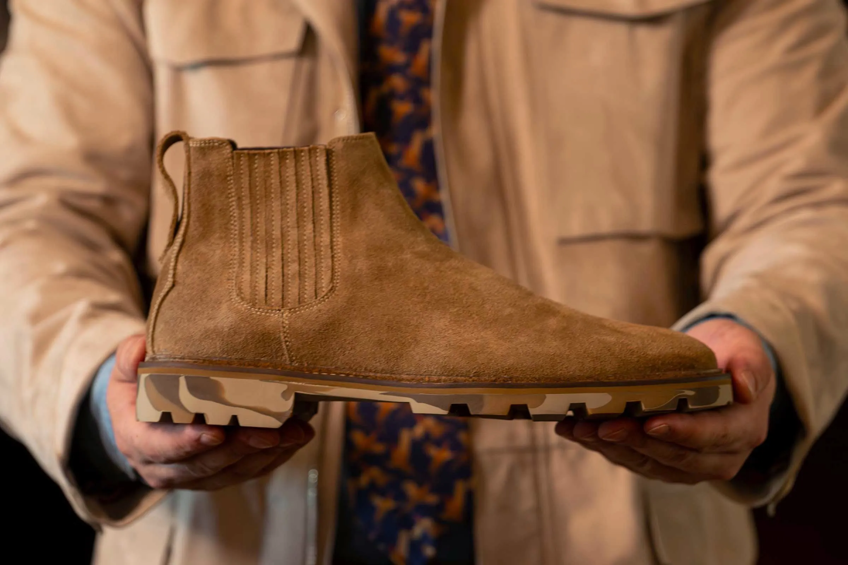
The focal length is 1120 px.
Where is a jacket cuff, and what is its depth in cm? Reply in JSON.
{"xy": [794, 392], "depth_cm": 63.8}
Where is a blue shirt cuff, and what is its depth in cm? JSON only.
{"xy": [98, 440], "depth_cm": 64.3}
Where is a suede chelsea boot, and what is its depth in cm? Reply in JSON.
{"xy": [371, 306], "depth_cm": 59.0}
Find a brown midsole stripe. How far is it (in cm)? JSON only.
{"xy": [435, 387], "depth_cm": 57.2}
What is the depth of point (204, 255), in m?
0.588
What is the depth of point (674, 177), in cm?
76.3
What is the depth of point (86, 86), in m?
0.763
